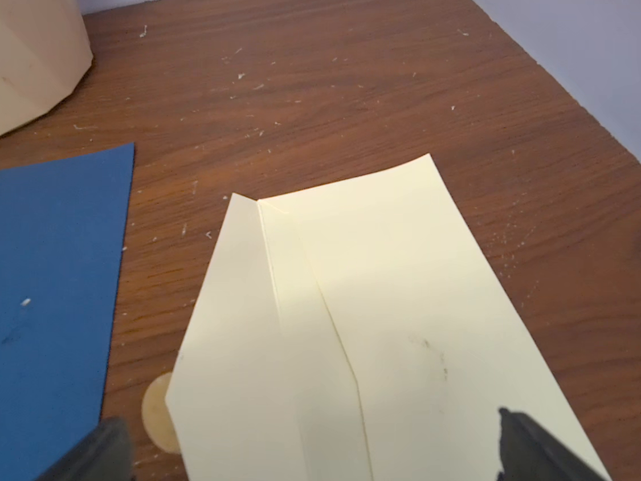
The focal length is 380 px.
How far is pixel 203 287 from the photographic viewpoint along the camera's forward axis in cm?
21.7

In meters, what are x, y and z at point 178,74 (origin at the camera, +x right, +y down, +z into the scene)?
(-0.133, -0.145, 0.340)

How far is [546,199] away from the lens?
0.252 meters

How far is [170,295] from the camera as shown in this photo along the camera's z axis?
218 mm

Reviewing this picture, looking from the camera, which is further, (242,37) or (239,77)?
(242,37)

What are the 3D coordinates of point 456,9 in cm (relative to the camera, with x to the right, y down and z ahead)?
(13.6, -21.8, 38.6)

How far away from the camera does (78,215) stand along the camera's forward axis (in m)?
0.250

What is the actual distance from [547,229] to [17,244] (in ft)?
1.085

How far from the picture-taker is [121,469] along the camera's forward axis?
88 mm

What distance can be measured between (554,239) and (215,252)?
20.0 centimetres

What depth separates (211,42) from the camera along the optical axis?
36.9 cm

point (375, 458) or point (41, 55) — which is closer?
point (375, 458)

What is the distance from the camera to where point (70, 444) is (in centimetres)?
17.4

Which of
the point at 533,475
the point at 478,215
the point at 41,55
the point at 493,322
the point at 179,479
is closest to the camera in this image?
the point at 533,475

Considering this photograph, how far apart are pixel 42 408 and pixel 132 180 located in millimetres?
147

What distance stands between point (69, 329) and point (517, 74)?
1.202 feet

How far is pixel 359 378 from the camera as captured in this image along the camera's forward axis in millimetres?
194

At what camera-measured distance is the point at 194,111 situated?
31.1 cm

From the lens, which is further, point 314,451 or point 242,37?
point 242,37

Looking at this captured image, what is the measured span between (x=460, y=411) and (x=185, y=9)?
1.457 feet

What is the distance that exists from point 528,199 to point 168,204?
235 mm

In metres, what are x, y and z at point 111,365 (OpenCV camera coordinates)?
(-0.109, 0.060, 0.195)

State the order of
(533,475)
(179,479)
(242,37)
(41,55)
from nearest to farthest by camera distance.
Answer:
(533,475) → (179,479) → (41,55) → (242,37)
